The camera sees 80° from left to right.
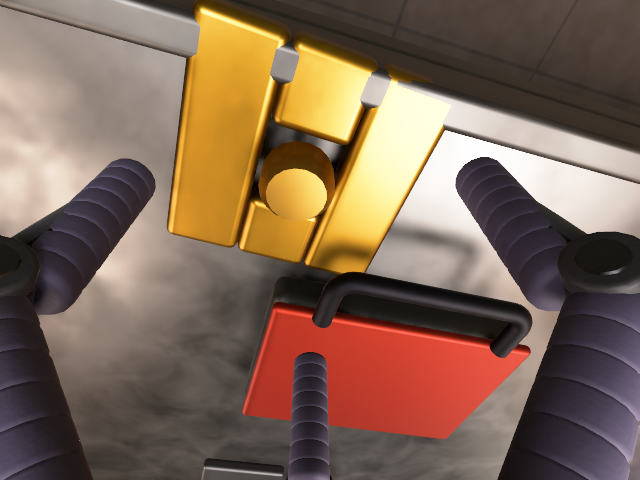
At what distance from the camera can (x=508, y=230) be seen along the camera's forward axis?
0.084 m

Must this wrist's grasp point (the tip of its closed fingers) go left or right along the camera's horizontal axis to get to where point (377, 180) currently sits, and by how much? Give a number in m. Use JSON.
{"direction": "right", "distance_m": 0.033}

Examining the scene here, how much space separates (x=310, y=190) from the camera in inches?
6.84

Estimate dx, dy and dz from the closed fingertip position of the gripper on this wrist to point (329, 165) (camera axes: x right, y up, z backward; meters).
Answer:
(0.009, 0.039, -0.049)

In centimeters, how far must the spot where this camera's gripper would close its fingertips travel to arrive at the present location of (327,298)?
8.6

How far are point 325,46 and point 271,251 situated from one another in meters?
0.111

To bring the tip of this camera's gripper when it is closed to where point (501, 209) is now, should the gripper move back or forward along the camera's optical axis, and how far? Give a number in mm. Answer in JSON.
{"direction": "back", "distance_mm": 41}

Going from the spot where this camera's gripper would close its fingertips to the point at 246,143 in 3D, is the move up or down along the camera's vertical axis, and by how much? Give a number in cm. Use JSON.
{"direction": "up", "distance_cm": 5.0}

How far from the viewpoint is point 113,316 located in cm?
28.0

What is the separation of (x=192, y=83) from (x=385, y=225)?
0.118 m

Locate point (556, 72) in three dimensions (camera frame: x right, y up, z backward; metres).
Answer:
(0.571, 0.404, -0.925)

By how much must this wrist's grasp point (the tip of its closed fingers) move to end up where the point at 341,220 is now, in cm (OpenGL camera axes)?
(1.6, 1.5, -7.9)

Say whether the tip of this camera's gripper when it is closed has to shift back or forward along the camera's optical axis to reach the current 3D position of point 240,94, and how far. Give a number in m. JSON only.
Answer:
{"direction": "forward", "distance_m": 0.037}

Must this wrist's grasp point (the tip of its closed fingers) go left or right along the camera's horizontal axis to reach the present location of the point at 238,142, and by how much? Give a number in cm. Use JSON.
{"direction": "left", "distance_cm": 3.4}

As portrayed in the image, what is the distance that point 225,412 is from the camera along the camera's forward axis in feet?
1.203

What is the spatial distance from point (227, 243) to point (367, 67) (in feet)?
0.387

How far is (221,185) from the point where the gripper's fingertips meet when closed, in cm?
8.5

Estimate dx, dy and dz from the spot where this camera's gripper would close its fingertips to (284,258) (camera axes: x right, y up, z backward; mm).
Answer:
(-17, -6, -95)

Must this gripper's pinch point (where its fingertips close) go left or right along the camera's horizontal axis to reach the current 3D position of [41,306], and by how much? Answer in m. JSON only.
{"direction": "left", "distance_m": 0.050}

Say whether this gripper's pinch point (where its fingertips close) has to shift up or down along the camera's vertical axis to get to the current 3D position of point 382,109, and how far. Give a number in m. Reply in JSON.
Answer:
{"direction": "up", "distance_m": 0.063}
